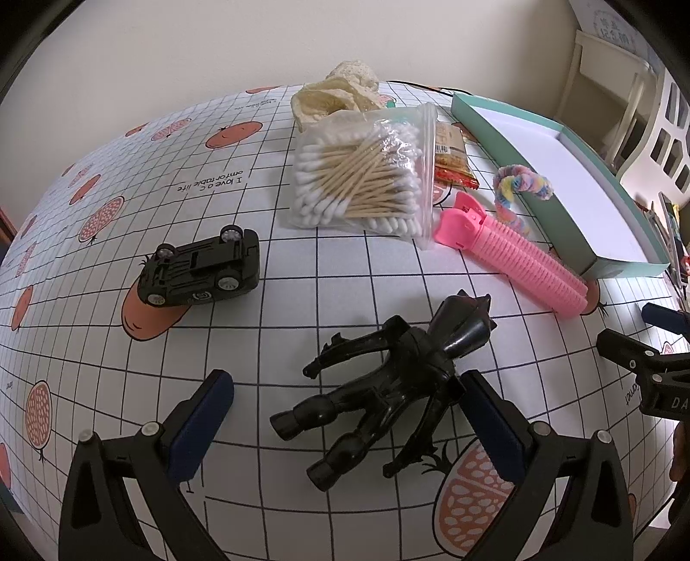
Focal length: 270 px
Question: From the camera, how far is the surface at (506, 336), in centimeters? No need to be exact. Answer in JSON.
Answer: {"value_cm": 12}

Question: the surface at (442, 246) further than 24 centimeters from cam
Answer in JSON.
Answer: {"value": false}

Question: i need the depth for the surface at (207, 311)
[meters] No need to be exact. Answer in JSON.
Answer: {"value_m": 0.13}

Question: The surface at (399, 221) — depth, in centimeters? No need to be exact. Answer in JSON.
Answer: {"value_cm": 15}

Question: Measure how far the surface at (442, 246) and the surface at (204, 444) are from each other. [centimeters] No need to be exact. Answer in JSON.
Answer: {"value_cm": 16}

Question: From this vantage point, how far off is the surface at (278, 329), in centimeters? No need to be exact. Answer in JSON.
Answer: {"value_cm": 13}

